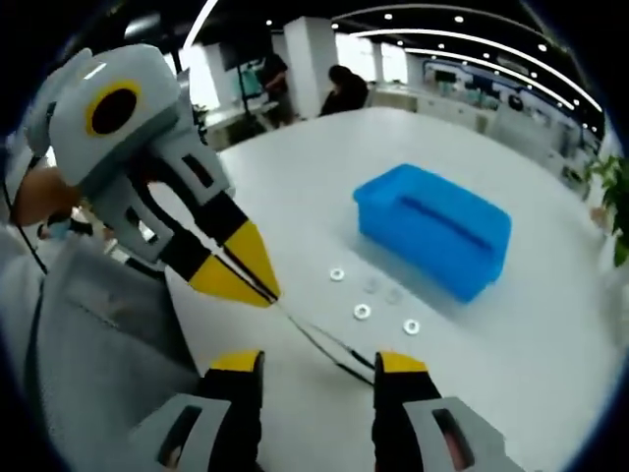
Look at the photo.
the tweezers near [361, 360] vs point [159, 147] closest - Point [159, 147]
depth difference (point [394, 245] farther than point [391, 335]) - 5.1 cm
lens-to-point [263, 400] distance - 13.4 cm
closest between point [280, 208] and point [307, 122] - Point [280, 208]
